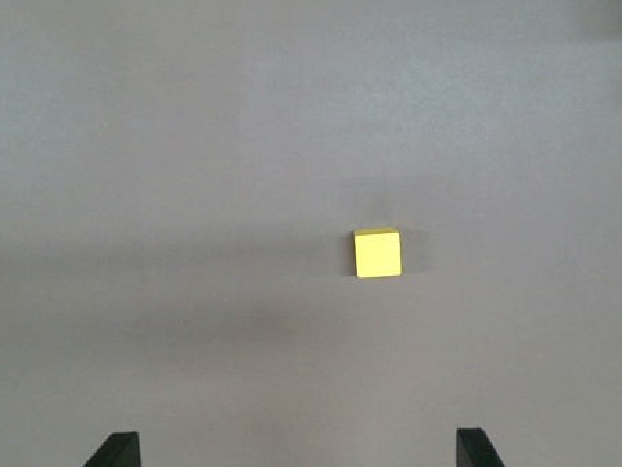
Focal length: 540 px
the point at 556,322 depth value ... 64.5 centimeters.
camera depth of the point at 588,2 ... 58.7 centimeters.
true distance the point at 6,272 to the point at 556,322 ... 68.8 centimeters.
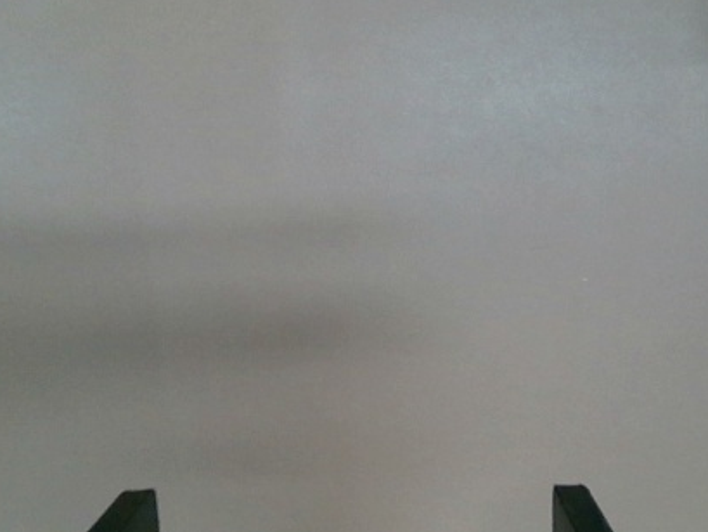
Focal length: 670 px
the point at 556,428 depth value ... 64.8 centimeters.
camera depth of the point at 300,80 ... 60.6 centimeters.
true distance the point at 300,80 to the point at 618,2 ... 29.0 centimeters.
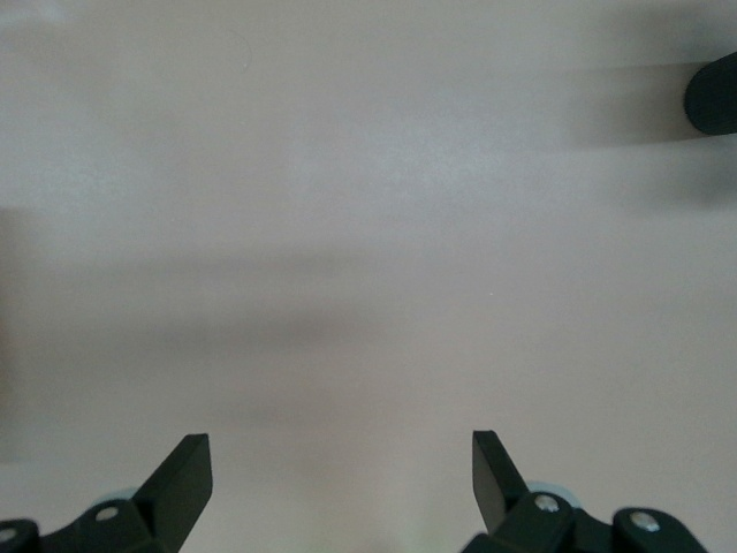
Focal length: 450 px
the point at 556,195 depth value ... 60.7 centimeters.
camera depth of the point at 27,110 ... 59.5 centimeters.
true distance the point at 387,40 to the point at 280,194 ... 24.4 centimeters.
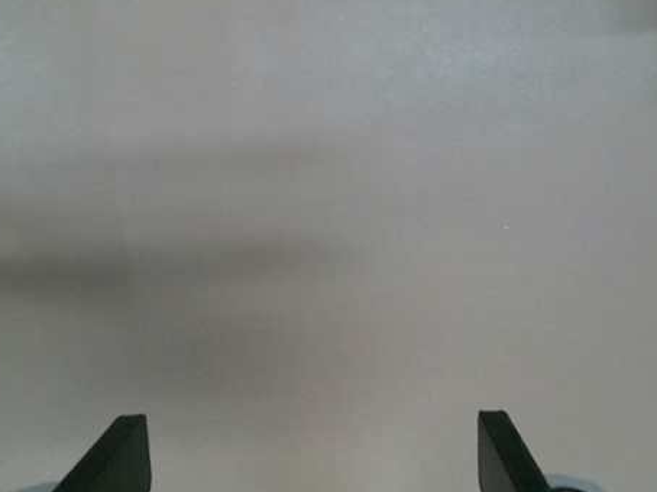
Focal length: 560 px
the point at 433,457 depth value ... 67.3 centimeters.
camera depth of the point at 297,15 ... 54.2 centimeters.
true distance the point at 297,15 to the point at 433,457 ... 52.1 centimeters.
